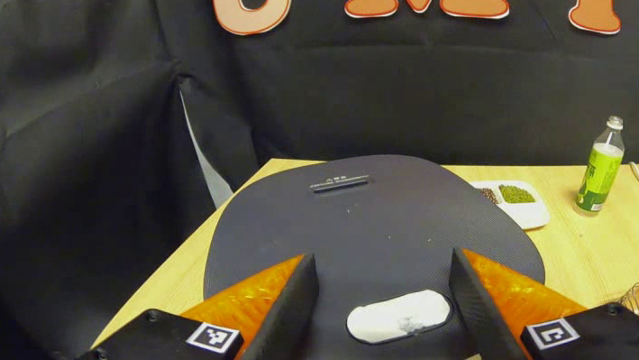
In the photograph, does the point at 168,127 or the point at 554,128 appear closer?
the point at 554,128

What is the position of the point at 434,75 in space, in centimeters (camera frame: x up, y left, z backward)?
(25.7, -24.5, -54.7)

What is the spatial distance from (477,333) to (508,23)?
62.9cm

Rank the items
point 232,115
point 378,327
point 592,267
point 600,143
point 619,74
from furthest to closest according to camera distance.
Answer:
1. point 232,115
2. point 619,74
3. point 600,143
4. point 592,267
5. point 378,327

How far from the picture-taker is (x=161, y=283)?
0.42m

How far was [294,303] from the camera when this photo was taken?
0.12 metres

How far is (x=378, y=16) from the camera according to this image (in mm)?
516

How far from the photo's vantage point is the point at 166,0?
0.68 meters

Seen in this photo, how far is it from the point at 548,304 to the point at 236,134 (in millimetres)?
1030

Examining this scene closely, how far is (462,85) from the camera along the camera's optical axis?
0.54 metres

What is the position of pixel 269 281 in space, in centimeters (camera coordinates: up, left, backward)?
(-5.6, 2.6, -13.2)

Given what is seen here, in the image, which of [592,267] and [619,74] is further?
[619,74]

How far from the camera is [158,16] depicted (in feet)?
2.33

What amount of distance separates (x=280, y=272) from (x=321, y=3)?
2.142 feet

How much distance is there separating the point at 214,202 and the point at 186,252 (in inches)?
26.52

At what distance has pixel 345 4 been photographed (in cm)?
52.6

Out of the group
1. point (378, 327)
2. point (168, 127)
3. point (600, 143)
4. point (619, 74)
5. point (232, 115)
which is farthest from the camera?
point (232, 115)

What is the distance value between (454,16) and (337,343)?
0.63 metres

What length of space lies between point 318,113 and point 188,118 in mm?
513

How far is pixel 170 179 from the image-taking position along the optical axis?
0.91 metres

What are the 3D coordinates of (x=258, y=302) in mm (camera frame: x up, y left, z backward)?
(-61, 29, -115)

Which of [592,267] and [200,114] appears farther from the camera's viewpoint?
[200,114]

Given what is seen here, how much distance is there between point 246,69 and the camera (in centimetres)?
76.4
